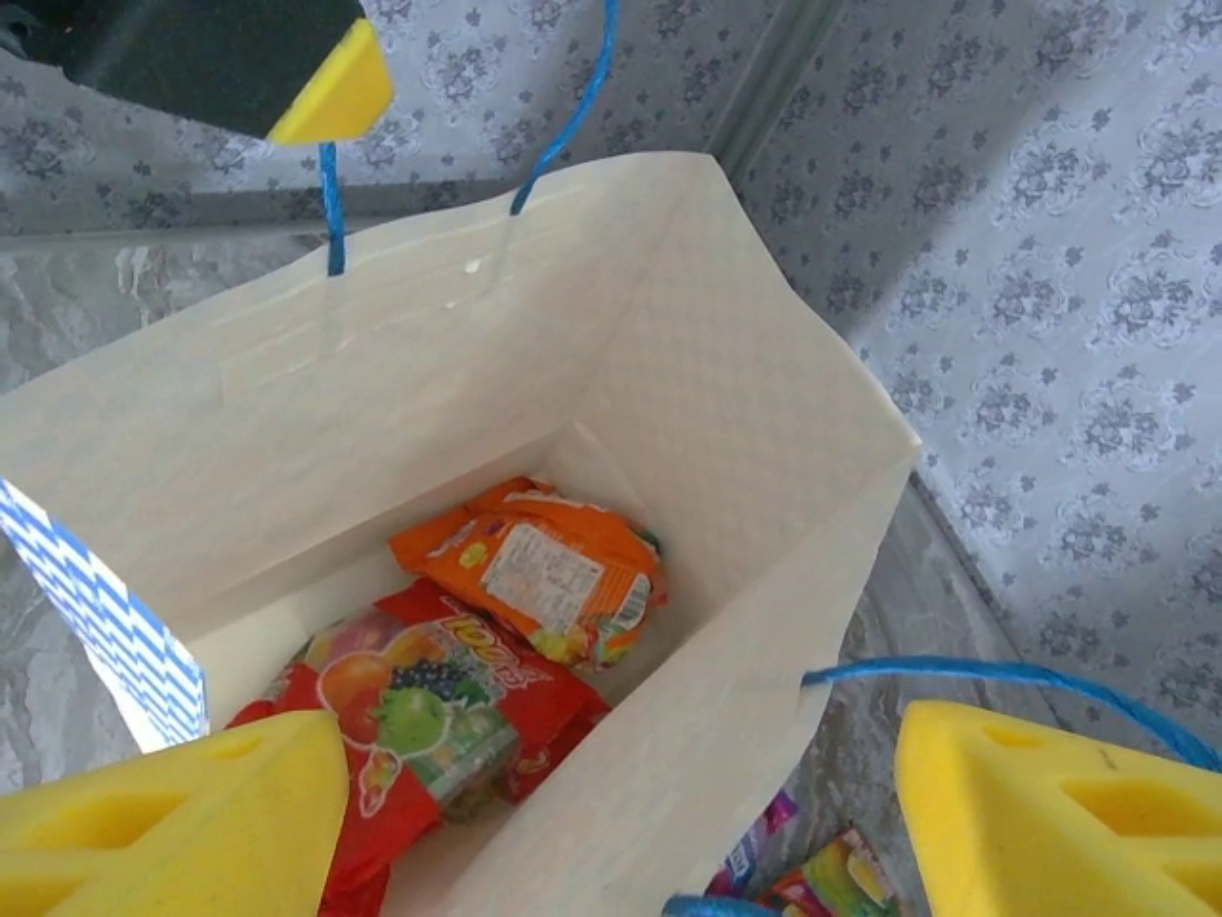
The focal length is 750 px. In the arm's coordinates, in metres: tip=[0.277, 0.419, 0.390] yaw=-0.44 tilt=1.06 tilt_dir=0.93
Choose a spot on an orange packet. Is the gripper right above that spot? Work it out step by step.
Orange packet: pixel (547, 564)
Spot straight below the gripper: (392, 896)
Offset right in the image ≈ 0.061 m
Offset up in the image ≈ 0.166 m
Image right, in the arm's axes = (cos(yaw), sin(yaw)) = (cos(-0.44), sin(-0.44)) = (0.905, -0.426)
Image up, in the arm's axes = (-sin(yaw), cos(yaw)) = (0.426, 0.905)
Move = offset right × image right + offset up × image up = 0.061 × (0.905, -0.426) + 0.166 × (0.426, 0.905) = (0.126, 0.124) m
Goal = tip + move = (0.277, 0.419) + (0.126, 0.124) = (0.403, 0.543) m
Length of the move = √(0.126² + 0.124²) = 0.177 m
Lined up (within 0.02 m)? 0.177 ≥ 0.02, so no
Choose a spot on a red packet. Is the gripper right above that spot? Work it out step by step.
Red packet: pixel (430, 715)
Spot straight below the gripper: (392, 896)
Offset right in the image ≈ 0.003 m
Offset up in the image ≈ 0.071 m
Image right, in the arm's axes = (cos(yaw), sin(yaw)) = (cos(-0.44), sin(-0.44)) = (0.905, -0.426)
Image up, in the arm's axes = (-sin(yaw), cos(yaw)) = (0.426, 0.905)
Move = offset right × image right + offset up × image up = 0.003 × (0.905, -0.426) + 0.071 × (0.426, 0.905) = (0.033, 0.063) m
Goal = tip + move = (0.277, 0.419) + (0.033, 0.063) = (0.310, 0.482) m
Length of the move = √(0.033² + 0.063²) = 0.071 m
Lined up (within 0.02 m)? 0.071 ≥ 0.02, so no
